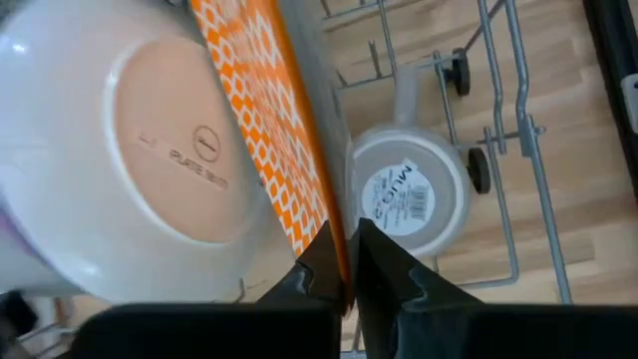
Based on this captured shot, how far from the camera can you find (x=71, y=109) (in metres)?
0.155

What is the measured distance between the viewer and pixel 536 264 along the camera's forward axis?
31.4 cm

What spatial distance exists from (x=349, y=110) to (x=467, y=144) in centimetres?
12.4

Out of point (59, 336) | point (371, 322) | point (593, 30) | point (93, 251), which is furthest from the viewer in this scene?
point (59, 336)

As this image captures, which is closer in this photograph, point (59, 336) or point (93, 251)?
point (93, 251)

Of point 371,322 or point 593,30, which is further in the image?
point 593,30

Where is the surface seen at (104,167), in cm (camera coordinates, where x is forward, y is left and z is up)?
(16.0, 10.8, 0.7)

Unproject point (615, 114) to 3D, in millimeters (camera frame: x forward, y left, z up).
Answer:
(291, -269, 60)

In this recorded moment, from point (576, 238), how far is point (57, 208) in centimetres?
40.1

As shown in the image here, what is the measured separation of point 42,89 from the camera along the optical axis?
0.151 metres

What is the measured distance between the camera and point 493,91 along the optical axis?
0.312 m

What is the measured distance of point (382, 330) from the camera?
0.223ft

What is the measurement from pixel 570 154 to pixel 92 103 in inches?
14.86

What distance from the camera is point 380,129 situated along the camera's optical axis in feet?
0.666

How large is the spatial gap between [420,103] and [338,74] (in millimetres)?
91

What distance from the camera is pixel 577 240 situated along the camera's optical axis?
30.4 cm

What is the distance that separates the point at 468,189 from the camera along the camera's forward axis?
7.80 inches

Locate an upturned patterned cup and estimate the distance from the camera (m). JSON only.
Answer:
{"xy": [409, 194], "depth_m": 0.199}
